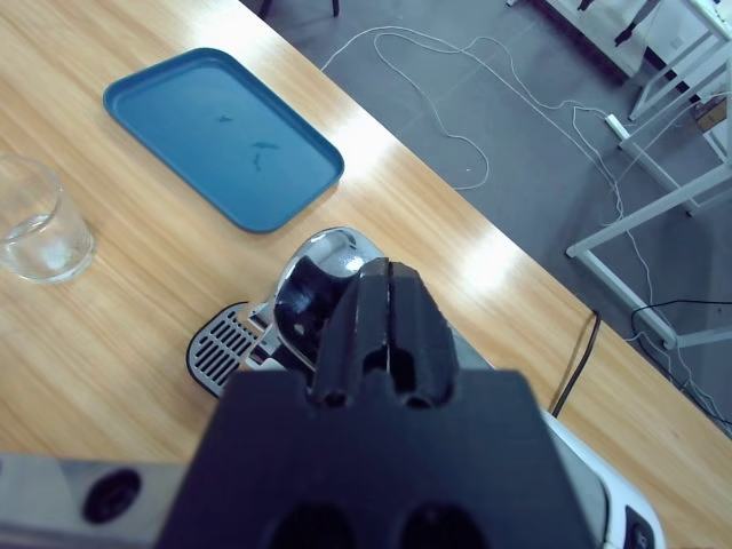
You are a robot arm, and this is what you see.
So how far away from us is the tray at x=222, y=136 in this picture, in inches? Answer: 15.5 in.
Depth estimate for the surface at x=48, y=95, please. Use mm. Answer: 340 mm.
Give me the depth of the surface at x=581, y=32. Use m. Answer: 2.734 m.
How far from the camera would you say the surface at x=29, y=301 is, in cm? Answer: 27.4 cm.
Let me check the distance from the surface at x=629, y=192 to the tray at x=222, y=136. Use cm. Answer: 253.8 cm.
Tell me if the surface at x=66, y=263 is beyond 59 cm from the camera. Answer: No.
